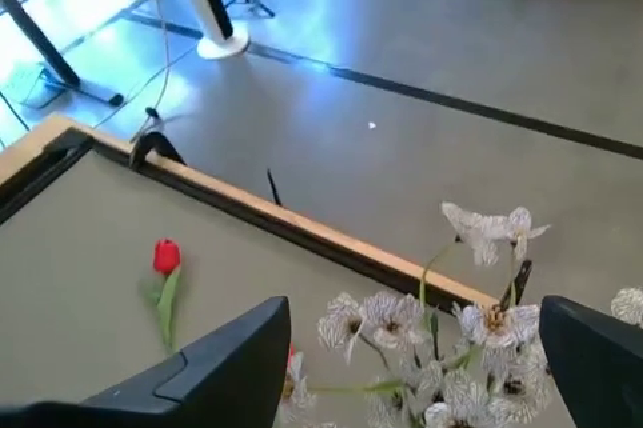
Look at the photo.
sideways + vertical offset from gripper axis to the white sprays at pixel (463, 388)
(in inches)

Shift 0.9 inches right and 2.6 inches down.

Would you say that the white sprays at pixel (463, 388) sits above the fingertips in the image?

No.

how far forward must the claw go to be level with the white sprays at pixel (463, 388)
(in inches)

Close to 2.0 inches.

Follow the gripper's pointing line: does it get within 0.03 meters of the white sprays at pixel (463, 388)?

No

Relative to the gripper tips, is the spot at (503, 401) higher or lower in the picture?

The spot at (503, 401) is lower in the picture.

